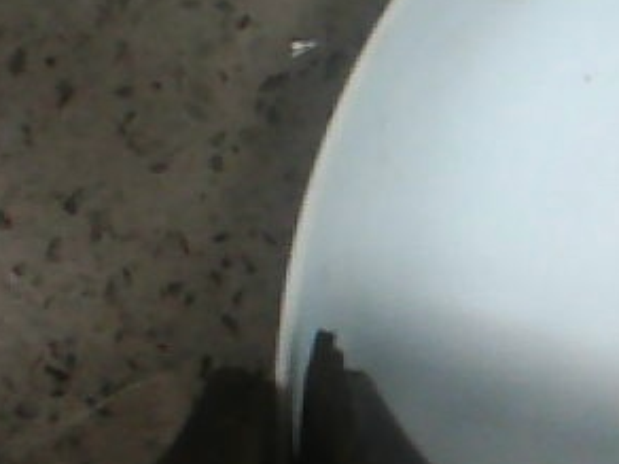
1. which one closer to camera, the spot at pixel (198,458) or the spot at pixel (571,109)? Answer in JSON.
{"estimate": "spot at pixel (198,458)"}
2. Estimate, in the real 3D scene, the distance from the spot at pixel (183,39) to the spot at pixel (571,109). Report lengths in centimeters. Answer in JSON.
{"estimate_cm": 5.6}
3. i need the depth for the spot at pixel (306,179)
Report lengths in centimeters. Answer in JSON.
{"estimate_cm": 14.1}
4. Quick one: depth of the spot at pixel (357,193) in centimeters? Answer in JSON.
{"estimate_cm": 14.3}
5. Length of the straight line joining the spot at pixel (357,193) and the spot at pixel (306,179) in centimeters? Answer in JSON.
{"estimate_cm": 0.8}
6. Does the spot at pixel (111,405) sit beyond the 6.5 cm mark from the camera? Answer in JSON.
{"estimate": true}
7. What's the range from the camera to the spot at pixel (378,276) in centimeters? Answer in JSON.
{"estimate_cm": 14.4}
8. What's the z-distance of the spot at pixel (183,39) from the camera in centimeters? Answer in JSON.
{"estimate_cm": 13.8}
